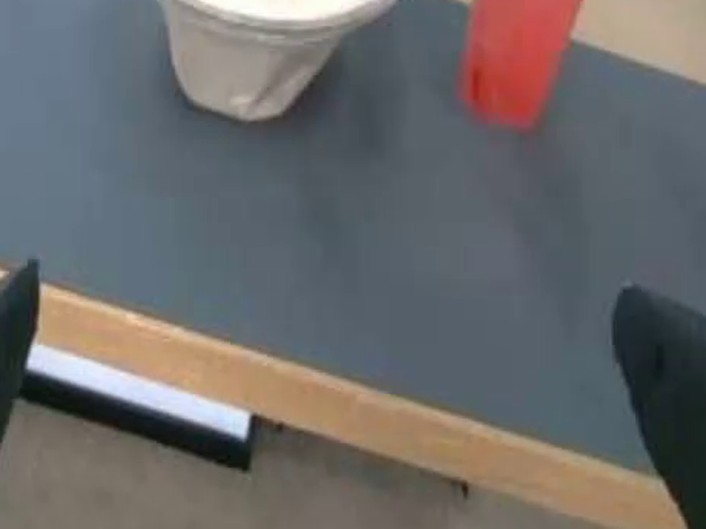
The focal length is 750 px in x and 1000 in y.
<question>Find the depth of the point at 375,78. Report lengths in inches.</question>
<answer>19.3</answer>
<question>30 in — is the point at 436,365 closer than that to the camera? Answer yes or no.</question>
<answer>Yes</answer>
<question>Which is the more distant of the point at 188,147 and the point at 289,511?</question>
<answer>point at 289,511</answer>
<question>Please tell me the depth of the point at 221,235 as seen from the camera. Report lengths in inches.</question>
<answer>13.3</answer>
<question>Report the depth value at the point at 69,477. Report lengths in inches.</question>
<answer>46.7</answer>
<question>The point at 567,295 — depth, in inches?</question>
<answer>15.3</answer>
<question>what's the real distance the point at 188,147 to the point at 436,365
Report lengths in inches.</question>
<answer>5.9</answer>
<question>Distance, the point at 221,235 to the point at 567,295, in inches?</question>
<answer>6.9</answer>
